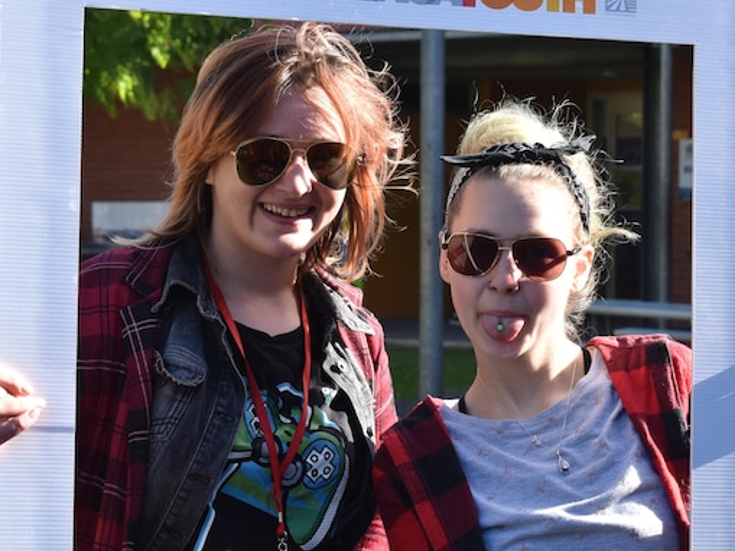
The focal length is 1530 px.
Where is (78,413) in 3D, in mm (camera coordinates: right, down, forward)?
(-381, 182, 2011)

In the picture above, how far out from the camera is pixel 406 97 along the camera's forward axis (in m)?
18.9

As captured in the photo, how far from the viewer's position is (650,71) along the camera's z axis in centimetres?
1437

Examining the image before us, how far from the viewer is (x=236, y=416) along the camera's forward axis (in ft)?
6.87

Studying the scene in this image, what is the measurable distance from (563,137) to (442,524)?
23.7 inches

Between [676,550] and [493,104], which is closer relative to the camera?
[676,550]

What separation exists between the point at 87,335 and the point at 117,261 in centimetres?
16

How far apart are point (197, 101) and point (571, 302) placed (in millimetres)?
608

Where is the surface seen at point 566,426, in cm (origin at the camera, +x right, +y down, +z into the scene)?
(27, 21, 209)

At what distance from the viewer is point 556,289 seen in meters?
2.05

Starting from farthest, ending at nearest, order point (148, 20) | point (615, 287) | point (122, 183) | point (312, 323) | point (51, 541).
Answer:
point (122, 183) > point (615, 287) > point (148, 20) > point (312, 323) > point (51, 541)

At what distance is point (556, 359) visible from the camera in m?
2.13

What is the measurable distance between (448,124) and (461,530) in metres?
16.3

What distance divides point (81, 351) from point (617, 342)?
2.48 feet

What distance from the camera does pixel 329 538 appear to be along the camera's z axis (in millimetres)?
2171

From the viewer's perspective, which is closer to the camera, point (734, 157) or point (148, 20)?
point (734, 157)

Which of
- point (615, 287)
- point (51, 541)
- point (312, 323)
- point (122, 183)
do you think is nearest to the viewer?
point (51, 541)

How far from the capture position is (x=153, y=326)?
2085 millimetres

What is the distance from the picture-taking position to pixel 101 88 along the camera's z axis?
30.1 ft

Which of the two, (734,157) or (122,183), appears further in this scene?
(122,183)

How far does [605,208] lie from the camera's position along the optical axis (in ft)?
7.63

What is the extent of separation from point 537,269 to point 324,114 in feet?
1.20

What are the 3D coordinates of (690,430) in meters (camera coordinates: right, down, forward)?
(0.43, 0.21, 2.03)
